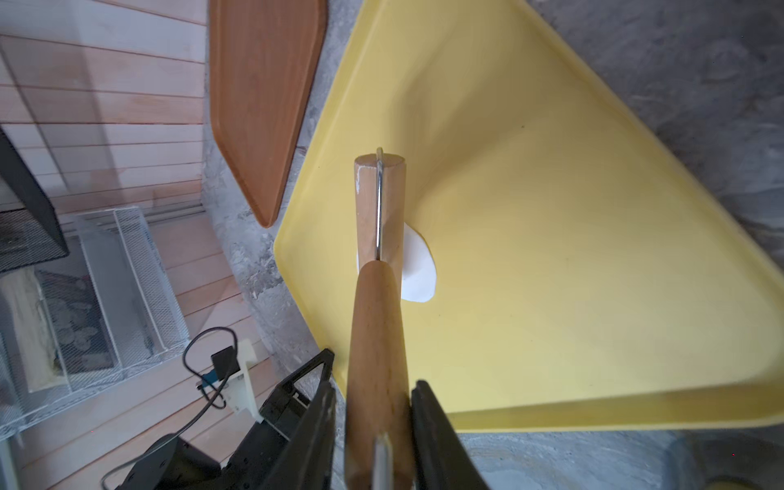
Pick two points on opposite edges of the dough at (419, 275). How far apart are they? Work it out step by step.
True size: about 5.7 cm
Edges: (418, 302), (421, 236)
Size in pixels = sqrt((421 - 418)^2 + (302 - 236)^2) = 66 px
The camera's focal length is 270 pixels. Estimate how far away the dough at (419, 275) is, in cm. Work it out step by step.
Depth = focal length * true size / size in pixels = 270 * 5.7 / 66 = 23.3 cm
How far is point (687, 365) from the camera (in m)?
0.12
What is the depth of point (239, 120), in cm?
40.7
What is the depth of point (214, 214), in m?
0.69
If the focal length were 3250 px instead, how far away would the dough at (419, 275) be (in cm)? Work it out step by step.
Depth = focal length * true size / size in pixels = 3250 * 5.7 / 66 = 280.7 cm
